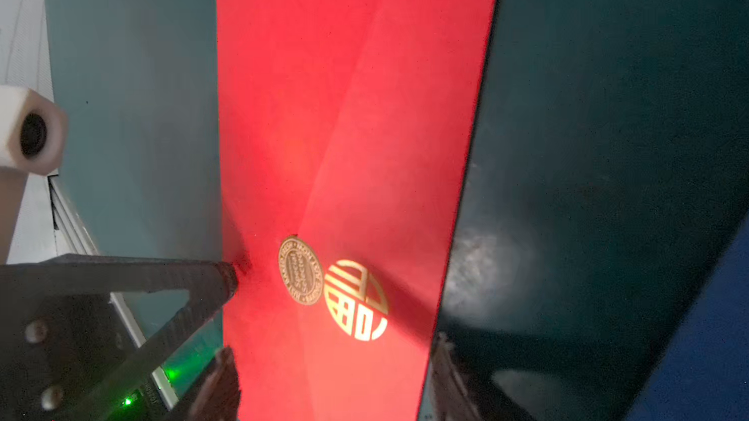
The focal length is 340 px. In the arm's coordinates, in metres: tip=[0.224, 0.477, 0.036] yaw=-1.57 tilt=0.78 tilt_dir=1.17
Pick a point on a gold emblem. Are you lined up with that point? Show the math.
Gold emblem: pixel (300, 266)
Where the gripper would land, going straight down: (371, 334)
Gap right in the image ≈ -0.032 m
Gap up in the image ≈ 0.012 m
Image right, in the arm's axes = (cos(yaw), sin(yaw)) = (cos(-1.57), sin(-1.57)) = (0.001, -1.000)
Image up, in the arm's axes = (-sin(yaw), cos(yaw)) = (1.000, 0.001)
Move = gap right × image right + gap up × image up = -0.032 × (0.001, -1.000) + 0.012 × (1.000, 0.001) = (0.012, 0.032) m
Goal = tip + move = (0.224, 0.477) + (0.012, 0.032) = (0.236, 0.509) m
Length of the move = √(0.012² + 0.032²) = 0.034 m
Lined up (within 0.02 m)? 0.034 ≥ 0.02, so no
